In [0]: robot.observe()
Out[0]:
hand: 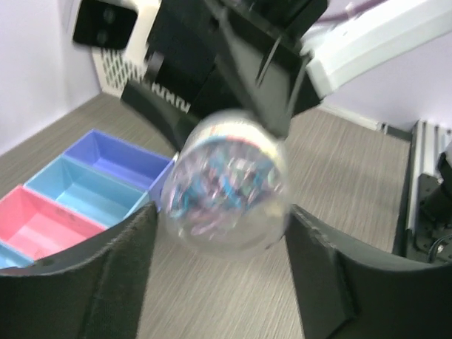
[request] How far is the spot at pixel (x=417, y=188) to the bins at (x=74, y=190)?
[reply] About 64.9 centimetres, straight-line.
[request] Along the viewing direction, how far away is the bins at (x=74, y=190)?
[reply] Its depth is about 50.3 centimetres.
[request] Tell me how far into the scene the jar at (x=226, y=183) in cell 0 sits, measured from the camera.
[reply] I'd estimate 12.6 centimetres.
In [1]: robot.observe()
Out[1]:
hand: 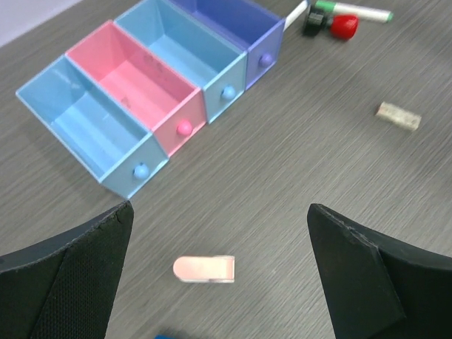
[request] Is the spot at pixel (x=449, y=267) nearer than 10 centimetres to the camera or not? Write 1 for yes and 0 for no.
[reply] 1
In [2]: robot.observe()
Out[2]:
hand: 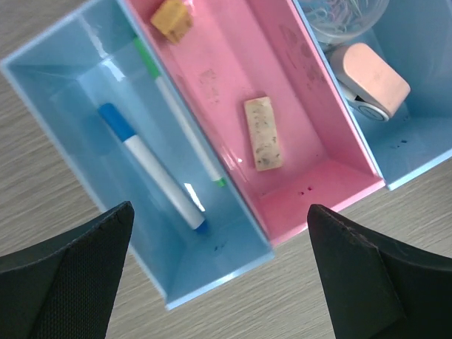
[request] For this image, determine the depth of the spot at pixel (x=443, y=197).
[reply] I'd estimate 24.6 centimetres.
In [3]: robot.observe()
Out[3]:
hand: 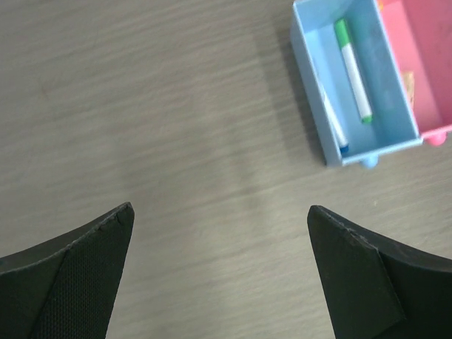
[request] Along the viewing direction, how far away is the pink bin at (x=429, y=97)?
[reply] Somewhere near 33.2 centimetres.
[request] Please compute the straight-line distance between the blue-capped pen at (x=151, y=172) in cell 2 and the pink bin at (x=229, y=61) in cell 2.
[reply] I'd say 10.5 centimetres.
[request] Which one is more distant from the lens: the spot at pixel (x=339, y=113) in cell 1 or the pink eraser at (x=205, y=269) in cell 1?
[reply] That would be the spot at pixel (x=339, y=113) in cell 1.
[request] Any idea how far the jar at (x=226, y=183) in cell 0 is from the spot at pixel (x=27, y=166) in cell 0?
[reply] About 54.8 centimetres apart.
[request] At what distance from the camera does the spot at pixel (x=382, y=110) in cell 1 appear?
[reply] About 39.1 centimetres.
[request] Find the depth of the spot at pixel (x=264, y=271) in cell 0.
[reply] Around 44.0 centimetres.
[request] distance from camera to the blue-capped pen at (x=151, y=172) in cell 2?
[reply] About 22.9 centimetres.
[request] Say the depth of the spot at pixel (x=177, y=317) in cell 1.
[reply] 31.1 centimetres from the camera.
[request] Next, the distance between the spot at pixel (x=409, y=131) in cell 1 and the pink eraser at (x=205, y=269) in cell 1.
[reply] It comes to 32.6 centimetres.
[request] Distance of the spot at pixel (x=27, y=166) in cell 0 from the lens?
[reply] It's about 53.4 centimetres away.
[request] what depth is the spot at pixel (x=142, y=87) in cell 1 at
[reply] It's about 42.0 centimetres away.
